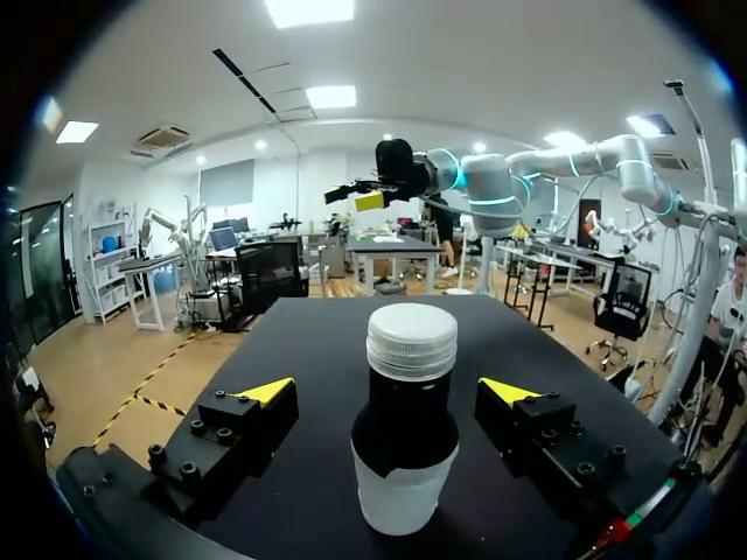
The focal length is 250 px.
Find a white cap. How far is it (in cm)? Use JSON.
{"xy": [411, 338], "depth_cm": 9.7}
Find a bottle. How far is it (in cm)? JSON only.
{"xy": [405, 456], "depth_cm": 10.0}
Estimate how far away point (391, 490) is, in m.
0.10
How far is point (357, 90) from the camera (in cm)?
212.2
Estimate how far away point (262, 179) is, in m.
3.69
